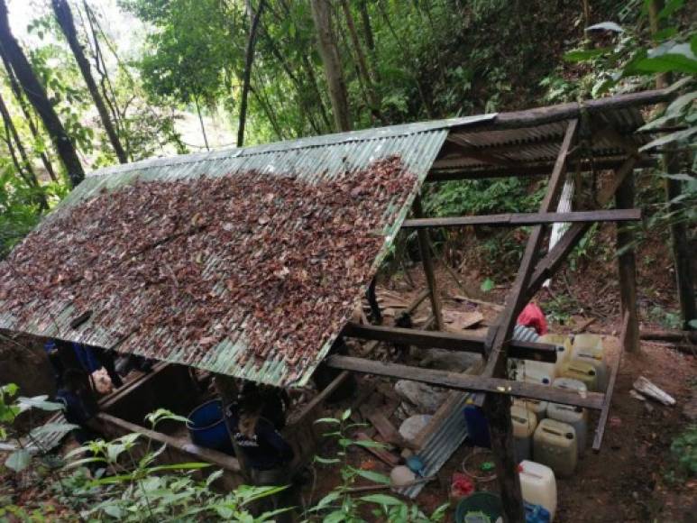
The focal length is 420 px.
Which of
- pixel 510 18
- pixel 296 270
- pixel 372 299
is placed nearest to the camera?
pixel 296 270

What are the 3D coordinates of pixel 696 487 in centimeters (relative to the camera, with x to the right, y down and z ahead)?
(366, 237, 436)

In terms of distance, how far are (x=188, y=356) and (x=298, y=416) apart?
7.73 feet

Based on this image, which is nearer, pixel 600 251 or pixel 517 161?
pixel 517 161

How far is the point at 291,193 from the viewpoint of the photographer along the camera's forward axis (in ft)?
15.4

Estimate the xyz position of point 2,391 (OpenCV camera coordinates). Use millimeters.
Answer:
(-1608, 605, 1928)

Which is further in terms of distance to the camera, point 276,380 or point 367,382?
point 367,382

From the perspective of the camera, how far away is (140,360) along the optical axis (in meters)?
7.85

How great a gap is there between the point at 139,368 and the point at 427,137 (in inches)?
265

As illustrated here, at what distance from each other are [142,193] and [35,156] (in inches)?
491

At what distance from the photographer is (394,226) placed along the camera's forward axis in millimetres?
3498

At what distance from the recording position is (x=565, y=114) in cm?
391

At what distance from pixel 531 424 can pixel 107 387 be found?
8.67 m

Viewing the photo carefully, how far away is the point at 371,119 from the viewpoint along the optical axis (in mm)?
14000

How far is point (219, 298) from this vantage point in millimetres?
3977

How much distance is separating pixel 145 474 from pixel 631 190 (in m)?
6.63

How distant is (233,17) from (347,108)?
8058 mm

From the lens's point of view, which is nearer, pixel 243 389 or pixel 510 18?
pixel 243 389

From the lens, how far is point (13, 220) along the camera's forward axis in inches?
424

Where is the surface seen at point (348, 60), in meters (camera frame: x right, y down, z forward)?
(0.00, -6.34, 13.12)

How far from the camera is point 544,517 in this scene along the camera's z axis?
13.8 ft

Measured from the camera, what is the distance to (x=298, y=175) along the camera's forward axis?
195 inches

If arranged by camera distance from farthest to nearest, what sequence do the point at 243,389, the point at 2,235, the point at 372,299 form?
the point at 2,235 → the point at 372,299 → the point at 243,389
